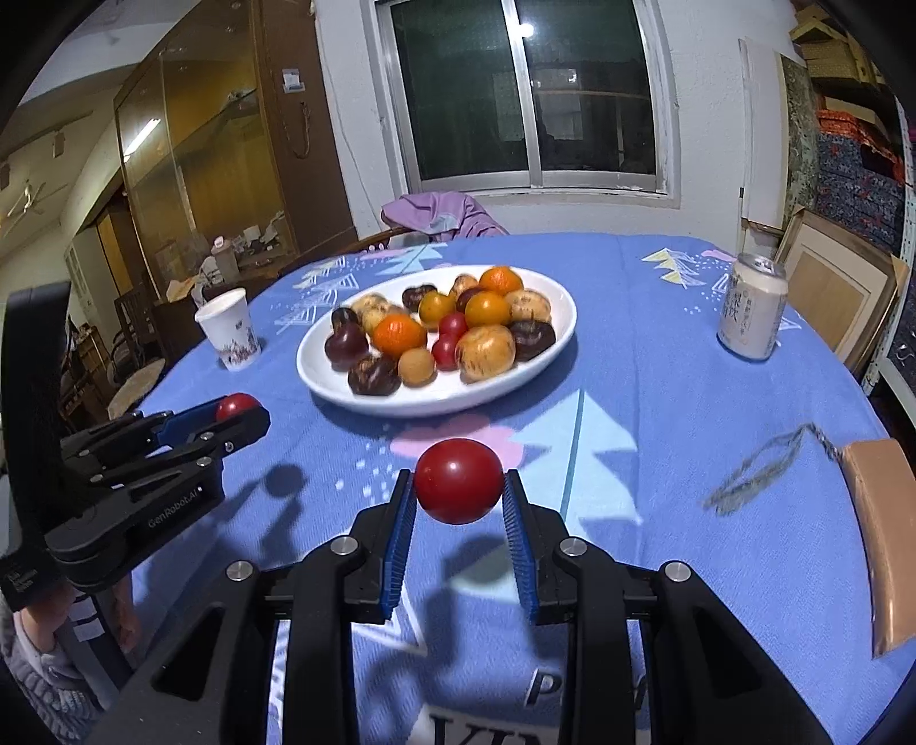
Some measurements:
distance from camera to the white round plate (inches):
9
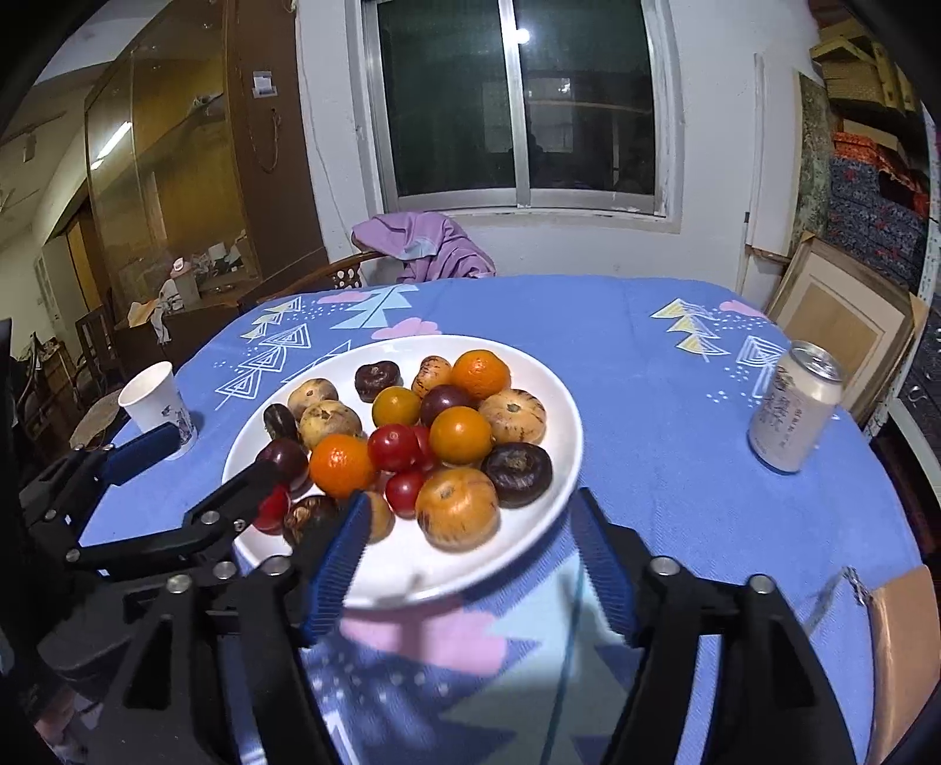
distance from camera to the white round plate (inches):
7
